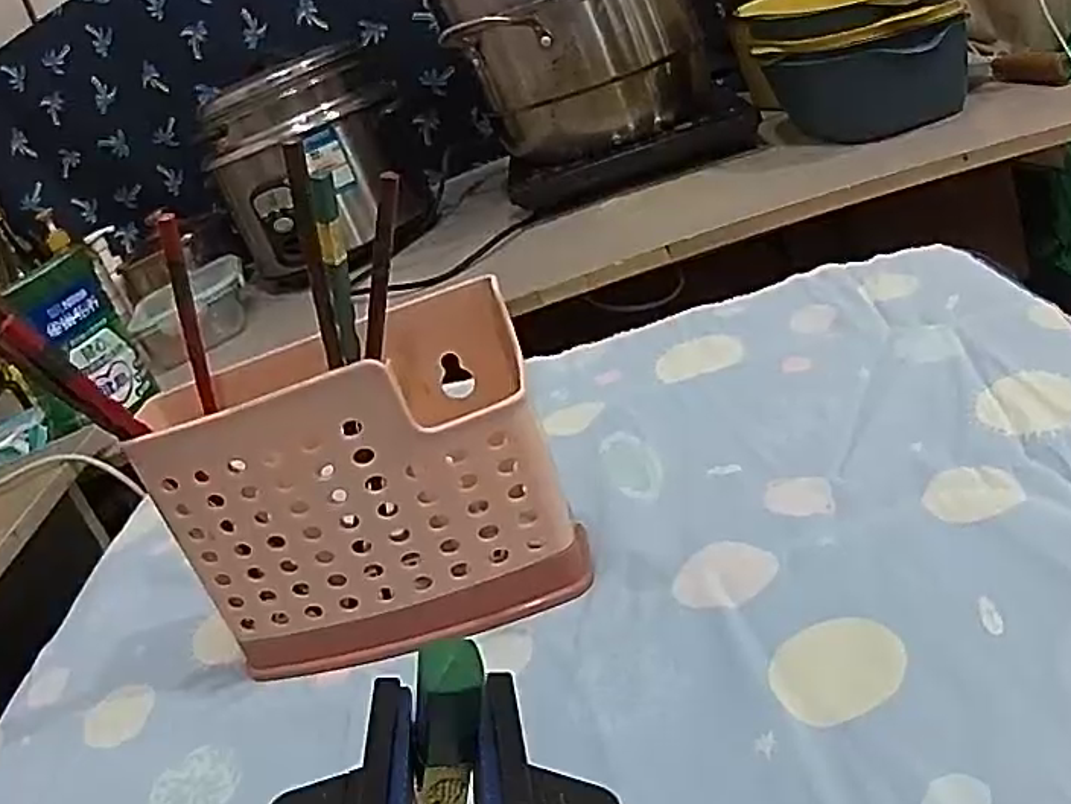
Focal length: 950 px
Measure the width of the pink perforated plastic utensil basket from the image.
about 17.9 centimetres
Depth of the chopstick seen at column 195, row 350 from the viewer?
about 41.8 centimetres
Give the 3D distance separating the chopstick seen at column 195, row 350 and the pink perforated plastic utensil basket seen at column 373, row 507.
about 10.8 centimetres
